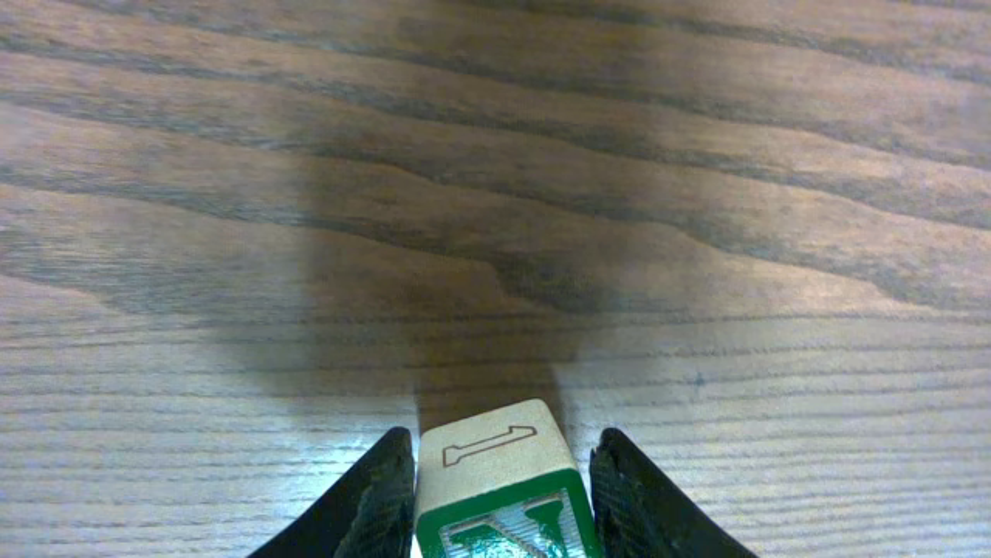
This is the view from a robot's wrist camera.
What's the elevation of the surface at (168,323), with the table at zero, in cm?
0.0
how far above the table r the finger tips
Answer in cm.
1.9
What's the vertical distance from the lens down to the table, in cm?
10.7
